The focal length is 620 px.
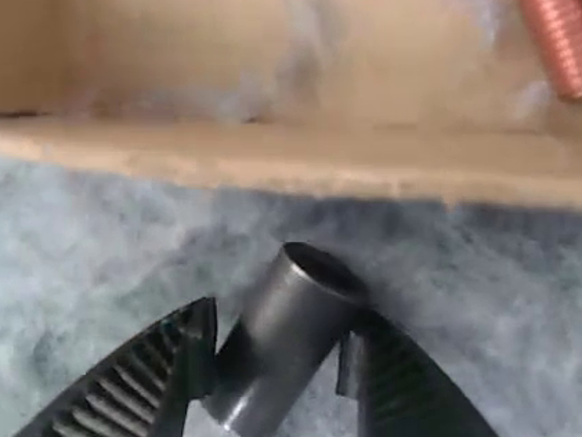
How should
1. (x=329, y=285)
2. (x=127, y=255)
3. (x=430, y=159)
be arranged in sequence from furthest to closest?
(x=127, y=255) → (x=329, y=285) → (x=430, y=159)

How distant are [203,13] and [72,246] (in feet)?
0.18

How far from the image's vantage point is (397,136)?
0.10 metres

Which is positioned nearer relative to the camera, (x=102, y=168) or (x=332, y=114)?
(x=102, y=168)

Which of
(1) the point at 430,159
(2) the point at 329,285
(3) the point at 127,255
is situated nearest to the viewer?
(1) the point at 430,159

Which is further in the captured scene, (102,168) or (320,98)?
(320,98)

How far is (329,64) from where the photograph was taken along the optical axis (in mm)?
112

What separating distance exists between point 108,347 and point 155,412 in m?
0.04

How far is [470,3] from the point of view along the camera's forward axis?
10.6 cm

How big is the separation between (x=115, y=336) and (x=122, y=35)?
2.41 inches

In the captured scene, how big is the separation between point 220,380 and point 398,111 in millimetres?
58

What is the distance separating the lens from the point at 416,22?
108mm

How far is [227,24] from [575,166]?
66mm

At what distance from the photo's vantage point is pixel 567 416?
0.366ft

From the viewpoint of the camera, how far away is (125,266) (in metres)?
0.13

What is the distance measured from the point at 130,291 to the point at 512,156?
0.08 meters

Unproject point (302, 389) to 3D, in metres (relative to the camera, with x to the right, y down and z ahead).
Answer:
(0.002, 0.031, 0.113)

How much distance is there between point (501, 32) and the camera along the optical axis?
0.345 feet

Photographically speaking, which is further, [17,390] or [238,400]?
[17,390]

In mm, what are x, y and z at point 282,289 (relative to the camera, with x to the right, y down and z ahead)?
(-1, 12, 106)

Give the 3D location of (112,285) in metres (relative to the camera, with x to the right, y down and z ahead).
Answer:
(-0.037, 0.014, 0.129)

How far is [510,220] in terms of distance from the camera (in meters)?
0.11

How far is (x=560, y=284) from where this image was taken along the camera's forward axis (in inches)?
4.28
